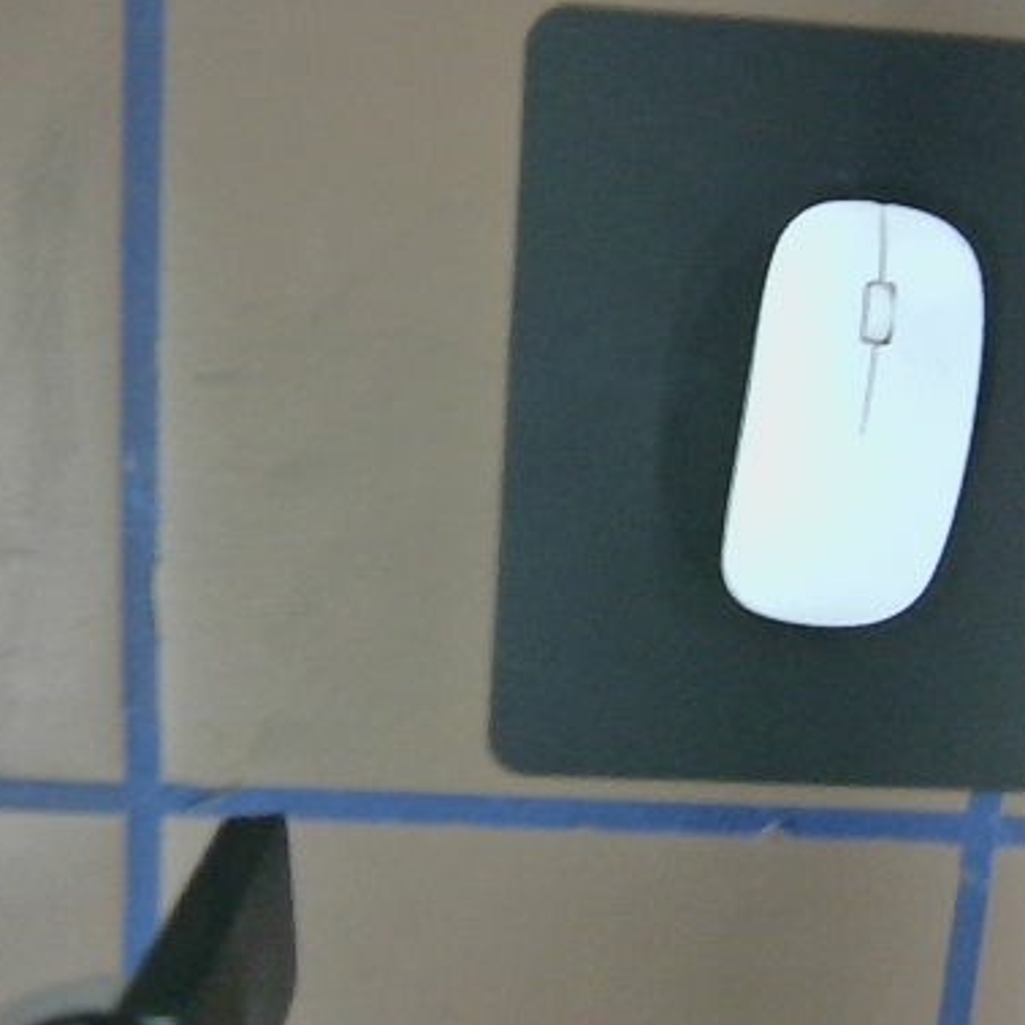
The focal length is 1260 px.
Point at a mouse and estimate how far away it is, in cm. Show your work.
Location: (866, 372)
Endpoints: (822, 625), (894, 203)
Span in the image = √((894 − 822)² + (625 − 203)²) = 428 px
True span ≈ 10.9 cm
Depth = focal length × true span ÷ span in the image = 1260 × 10.9 ÷ 428 = 32.1 cm
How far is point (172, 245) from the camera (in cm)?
31.5
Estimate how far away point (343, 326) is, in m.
0.322
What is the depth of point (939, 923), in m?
0.364
